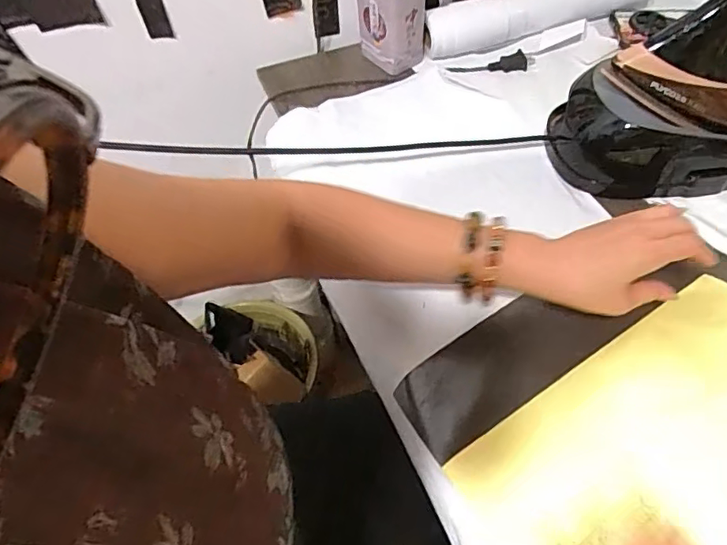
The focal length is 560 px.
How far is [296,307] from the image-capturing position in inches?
43.36

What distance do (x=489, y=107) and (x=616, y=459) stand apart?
1.493 feet

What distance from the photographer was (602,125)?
565 millimetres

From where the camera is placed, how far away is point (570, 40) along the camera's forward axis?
0.75 metres

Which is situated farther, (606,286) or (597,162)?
(597,162)

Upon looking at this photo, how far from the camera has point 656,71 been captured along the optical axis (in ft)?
1.66

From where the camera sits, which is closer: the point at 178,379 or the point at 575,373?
the point at 178,379

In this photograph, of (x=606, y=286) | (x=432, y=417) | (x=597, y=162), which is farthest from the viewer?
(x=597, y=162)

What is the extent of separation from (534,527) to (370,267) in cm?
23.3

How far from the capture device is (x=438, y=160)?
2.129 ft

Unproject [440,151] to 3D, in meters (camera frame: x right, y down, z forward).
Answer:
(0.094, -0.144, 0.645)

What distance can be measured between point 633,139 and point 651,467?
0.34 meters

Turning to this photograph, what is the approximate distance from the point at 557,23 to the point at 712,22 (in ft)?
0.97

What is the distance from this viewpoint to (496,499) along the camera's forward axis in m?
0.42

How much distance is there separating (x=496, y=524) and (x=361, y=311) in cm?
23.7

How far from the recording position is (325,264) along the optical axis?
47.4cm

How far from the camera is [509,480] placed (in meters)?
0.43

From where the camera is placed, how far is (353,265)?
1.548 ft

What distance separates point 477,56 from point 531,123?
0.484 ft

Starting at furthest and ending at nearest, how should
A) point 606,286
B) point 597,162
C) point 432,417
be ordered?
point 597,162 → point 432,417 → point 606,286

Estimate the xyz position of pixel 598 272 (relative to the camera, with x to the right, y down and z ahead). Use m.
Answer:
(0.191, 0.000, 0.427)

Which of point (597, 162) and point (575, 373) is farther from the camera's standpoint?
point (597, 162)

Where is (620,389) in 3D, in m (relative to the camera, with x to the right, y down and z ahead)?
(0.220, 0.099, 0.451)
